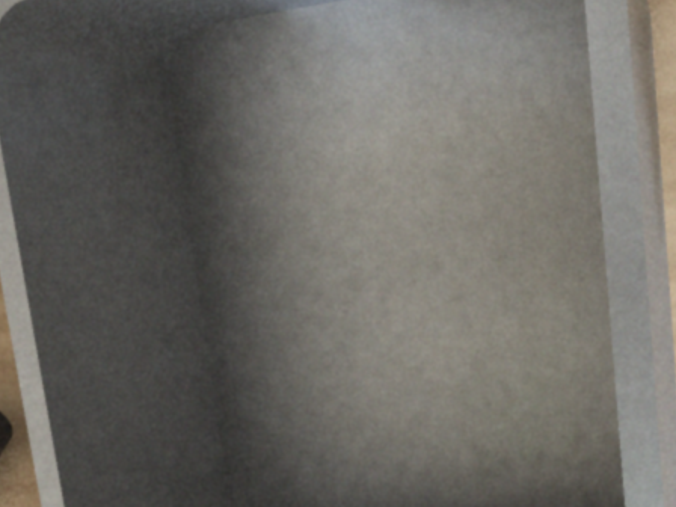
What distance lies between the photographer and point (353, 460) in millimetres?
172

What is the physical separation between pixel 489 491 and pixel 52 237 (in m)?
0.091

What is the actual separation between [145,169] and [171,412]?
4.7 centimetres

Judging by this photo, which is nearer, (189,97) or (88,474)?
(88,474)

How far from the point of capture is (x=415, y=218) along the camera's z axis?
0.159 meters

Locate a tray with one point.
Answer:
(340, 270)

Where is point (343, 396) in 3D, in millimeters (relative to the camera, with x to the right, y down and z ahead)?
(1, 28, 171)

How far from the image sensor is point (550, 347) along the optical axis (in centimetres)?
15.3

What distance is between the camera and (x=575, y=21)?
143mm

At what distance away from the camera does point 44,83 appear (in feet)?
0.473

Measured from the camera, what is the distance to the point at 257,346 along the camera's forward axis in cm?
17.7

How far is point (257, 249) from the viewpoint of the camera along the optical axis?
0.174m

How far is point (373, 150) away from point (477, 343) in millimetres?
41

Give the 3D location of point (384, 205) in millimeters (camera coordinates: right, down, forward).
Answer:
(9, -9, 161)

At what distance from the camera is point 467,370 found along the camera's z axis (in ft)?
0.525
